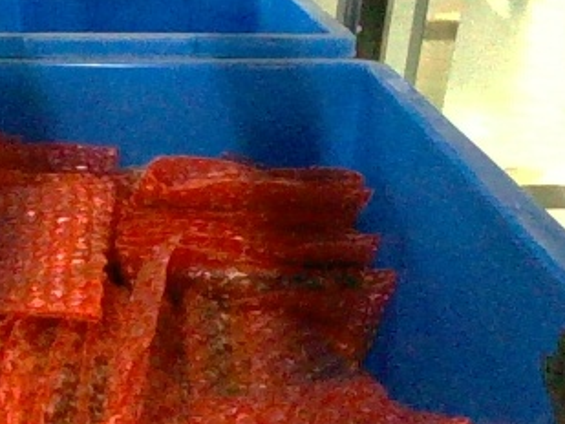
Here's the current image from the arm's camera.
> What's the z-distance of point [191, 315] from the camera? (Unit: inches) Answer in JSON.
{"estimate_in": 14.8}
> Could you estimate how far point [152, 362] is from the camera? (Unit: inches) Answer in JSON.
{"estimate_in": 12.5}
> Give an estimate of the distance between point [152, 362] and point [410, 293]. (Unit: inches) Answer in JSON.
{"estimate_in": 5.6}
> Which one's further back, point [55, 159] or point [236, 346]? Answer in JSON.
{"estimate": "point [55, 159]"}
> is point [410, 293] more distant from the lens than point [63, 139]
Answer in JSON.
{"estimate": false}
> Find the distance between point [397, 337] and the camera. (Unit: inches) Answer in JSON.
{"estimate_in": 15.9}
